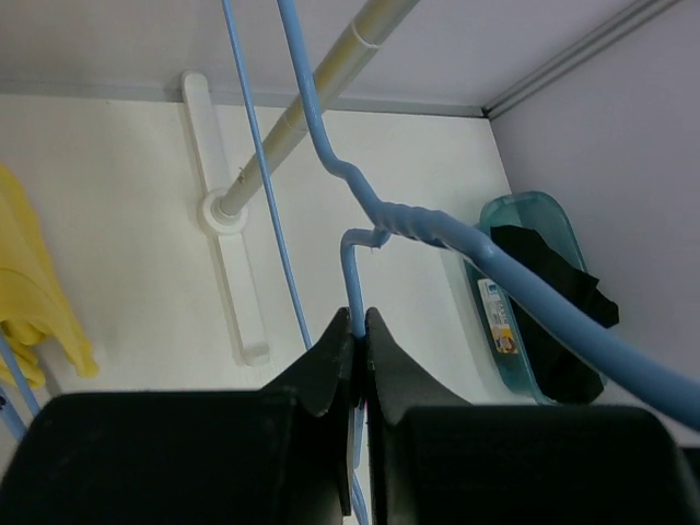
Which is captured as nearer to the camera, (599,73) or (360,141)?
(360,141)

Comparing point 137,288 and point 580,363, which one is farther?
point 580,363

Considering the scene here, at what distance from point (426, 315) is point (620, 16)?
1.896 ft

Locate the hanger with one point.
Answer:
(438, 232)

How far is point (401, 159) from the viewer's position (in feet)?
2.38

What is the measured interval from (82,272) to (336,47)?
36.4 cm

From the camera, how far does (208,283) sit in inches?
20.02

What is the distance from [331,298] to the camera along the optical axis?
592mm

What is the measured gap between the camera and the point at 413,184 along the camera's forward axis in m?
0.73

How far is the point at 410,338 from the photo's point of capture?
64.6 cm

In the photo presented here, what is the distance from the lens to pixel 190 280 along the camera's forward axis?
1.637ft

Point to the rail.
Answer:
(317,98)

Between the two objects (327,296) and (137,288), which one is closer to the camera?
(137,288)

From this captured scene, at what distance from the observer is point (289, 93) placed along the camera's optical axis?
634 millimetres

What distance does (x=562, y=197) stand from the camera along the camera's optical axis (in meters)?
0.83

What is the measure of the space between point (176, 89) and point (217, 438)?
1.988 ft

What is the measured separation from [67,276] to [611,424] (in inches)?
20.15

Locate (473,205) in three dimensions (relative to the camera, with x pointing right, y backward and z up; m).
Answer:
(0.218, -0.795, 0.108)

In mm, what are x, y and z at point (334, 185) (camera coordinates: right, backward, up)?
(-32, -638, 116)
